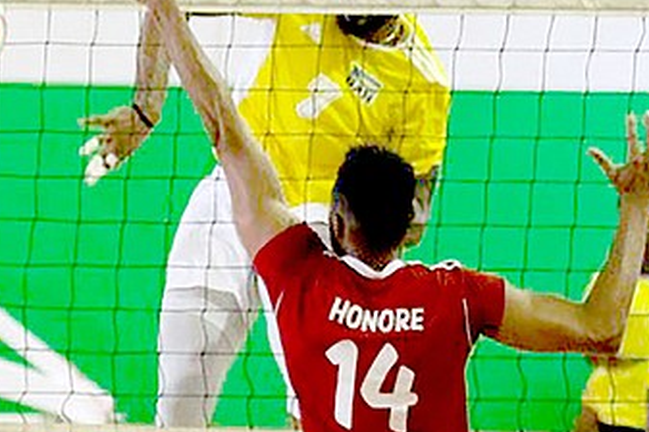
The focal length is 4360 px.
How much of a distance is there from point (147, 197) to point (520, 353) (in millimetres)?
2148

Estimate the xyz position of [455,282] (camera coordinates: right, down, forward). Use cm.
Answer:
(31, 16, 1031)

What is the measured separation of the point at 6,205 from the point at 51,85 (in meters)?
0.69

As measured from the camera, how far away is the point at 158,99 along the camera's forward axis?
1297 cm

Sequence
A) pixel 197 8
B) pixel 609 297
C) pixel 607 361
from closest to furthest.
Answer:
pixel 609 297 → pixel 197 8 → pixel 607 361

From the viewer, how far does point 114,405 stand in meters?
21.9

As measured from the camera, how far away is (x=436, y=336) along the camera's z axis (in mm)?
10226

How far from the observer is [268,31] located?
13968mm

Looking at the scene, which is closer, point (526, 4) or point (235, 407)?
point (526, 4)

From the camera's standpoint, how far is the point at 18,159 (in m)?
23.1

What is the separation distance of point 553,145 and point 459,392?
13441 mm

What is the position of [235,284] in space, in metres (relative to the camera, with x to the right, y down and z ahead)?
(-0.28, 0.22, 13.75)

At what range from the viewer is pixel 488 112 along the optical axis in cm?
2331

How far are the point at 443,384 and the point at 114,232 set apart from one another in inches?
512

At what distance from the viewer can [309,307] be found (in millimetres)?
10358

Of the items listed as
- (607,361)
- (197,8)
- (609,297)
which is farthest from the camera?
(607,361)

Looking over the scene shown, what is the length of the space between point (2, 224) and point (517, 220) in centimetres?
276

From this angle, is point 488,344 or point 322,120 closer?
point 322,120

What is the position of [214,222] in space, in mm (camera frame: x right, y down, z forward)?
(-346, 21, 13733)

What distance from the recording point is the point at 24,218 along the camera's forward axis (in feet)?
70.9

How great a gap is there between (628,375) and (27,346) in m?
3.93

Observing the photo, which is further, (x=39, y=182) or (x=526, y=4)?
(x=39, y=182)

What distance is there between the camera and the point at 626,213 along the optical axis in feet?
33.7
